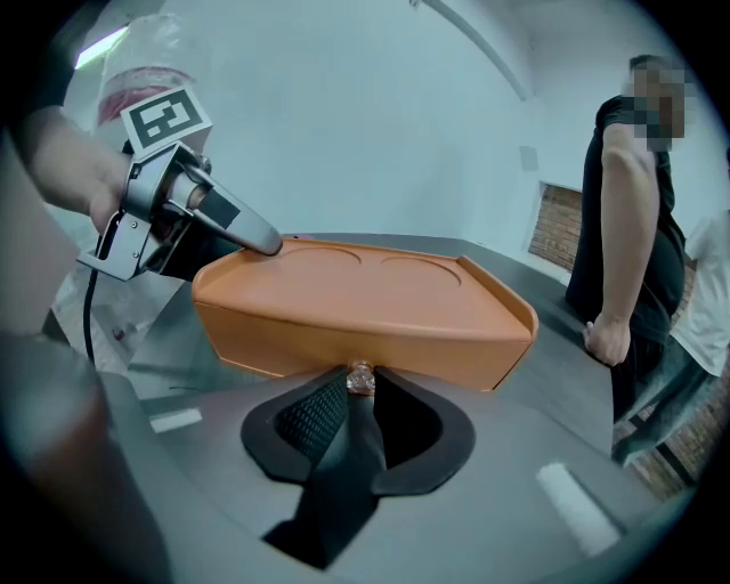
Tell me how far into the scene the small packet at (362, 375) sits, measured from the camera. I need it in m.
0.104 m.
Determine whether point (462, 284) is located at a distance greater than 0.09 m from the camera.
Yes.
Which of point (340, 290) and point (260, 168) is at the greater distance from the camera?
Point (260, 168).
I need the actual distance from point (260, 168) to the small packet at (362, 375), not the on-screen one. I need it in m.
0.616 m.
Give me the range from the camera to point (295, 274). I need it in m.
0.129 m.
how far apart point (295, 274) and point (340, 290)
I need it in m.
0.040 m.
